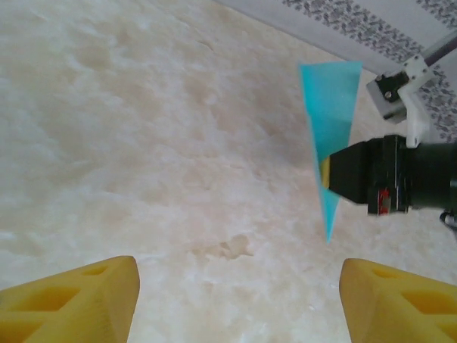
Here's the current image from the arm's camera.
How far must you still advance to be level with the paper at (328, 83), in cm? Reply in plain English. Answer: The approach-axis offset between the TCP and the paper is 25.6 centimeters.
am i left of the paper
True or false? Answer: True
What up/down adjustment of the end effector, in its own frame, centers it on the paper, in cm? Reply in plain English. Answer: The vertical component of the paper's offset from the gripper axis, in the wrist image, is 0.9 centimeters up.
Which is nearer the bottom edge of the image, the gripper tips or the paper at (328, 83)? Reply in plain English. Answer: The gripper tips are closer to the bottom edge than the paper at (328, 83).
